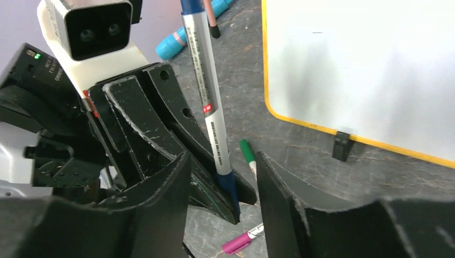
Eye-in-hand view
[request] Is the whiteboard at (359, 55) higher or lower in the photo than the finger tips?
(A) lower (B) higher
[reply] (B)
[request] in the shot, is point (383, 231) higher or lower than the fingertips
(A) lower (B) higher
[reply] (A)
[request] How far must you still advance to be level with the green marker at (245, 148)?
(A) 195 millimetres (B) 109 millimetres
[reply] (B)
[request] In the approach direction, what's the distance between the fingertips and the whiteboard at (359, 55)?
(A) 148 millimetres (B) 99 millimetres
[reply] (B)
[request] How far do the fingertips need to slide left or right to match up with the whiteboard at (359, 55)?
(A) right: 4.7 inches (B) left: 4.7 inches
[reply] (A)
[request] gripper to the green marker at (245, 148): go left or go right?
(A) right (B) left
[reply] (A)
